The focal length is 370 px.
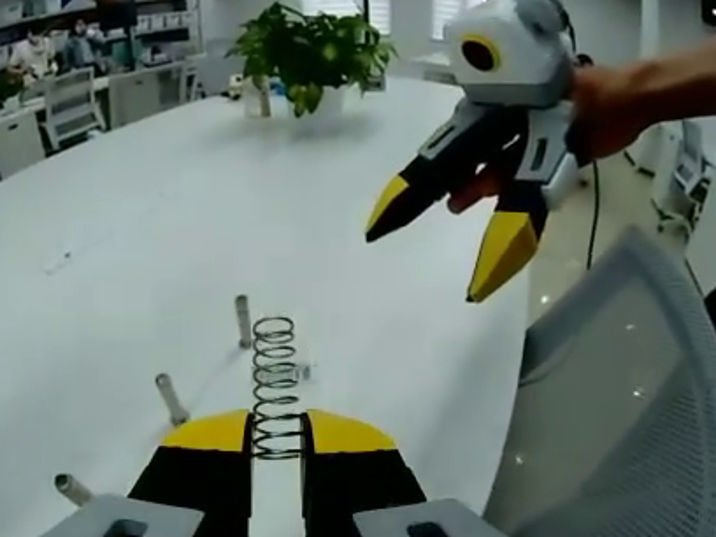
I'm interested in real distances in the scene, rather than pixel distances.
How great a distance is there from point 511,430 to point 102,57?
521.1cm

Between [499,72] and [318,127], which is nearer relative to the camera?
[499,72]

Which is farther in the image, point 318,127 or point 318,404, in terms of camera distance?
point 318,127

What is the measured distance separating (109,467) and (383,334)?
278mm

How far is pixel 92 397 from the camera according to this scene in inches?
10.17

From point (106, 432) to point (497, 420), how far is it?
1.090ft

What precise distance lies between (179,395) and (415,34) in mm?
5746

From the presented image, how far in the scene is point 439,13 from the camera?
4.399m

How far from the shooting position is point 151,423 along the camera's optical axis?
0.831 ft

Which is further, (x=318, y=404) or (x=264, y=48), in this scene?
(x=264, y=48)

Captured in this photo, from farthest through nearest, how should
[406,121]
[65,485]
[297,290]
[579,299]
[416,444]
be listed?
[406,121], [297,290], [579,299], [416,444], [65,485]

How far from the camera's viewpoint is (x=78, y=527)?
0.131ft

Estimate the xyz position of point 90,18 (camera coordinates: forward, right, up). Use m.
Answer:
(3.368, -3.672, 3.634)

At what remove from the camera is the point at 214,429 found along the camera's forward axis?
89 millimetres

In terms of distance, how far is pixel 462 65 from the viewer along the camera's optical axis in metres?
0.208

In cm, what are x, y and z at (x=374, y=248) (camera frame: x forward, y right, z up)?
(48.5, 2.2, 2.6)

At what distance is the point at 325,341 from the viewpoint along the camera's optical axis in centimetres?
35.3

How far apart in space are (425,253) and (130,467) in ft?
1.346

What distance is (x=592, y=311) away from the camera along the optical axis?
0.309 m

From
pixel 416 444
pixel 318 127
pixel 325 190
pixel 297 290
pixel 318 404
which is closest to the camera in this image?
pixel 416 444

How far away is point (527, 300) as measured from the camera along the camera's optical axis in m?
0.418

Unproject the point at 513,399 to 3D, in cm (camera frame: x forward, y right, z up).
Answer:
(30.7, 14.7, -12.0)

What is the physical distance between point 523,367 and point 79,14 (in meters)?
6.159
